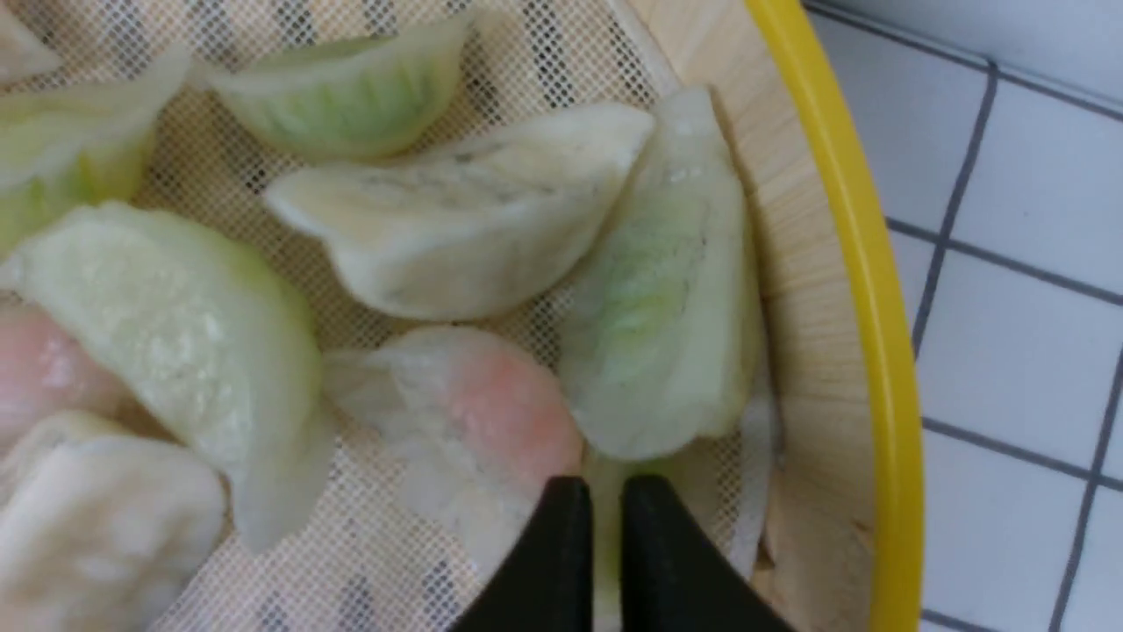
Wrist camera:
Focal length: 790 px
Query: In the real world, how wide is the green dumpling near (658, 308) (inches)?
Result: 1.1
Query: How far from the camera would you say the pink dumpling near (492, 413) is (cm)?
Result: 12.2
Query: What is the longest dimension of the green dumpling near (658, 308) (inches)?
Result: 2.2
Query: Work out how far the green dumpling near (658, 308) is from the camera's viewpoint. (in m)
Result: 0.119
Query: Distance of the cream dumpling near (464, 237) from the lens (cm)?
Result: 11.1
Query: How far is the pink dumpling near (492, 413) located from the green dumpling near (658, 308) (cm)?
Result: 3.0
